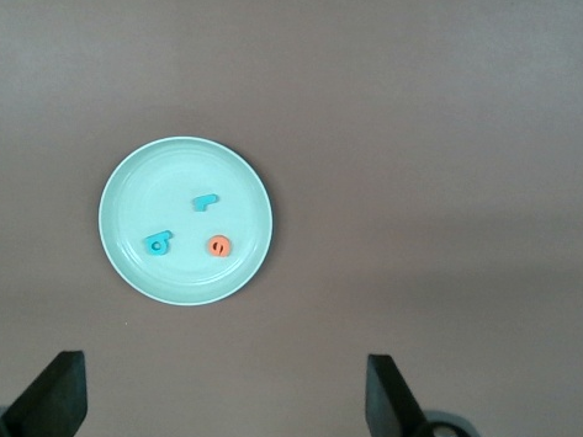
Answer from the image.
required lateral move for the blue plate at (183, 190): left
the blue plate at (183, 190) depth estimate (meters): 0.56
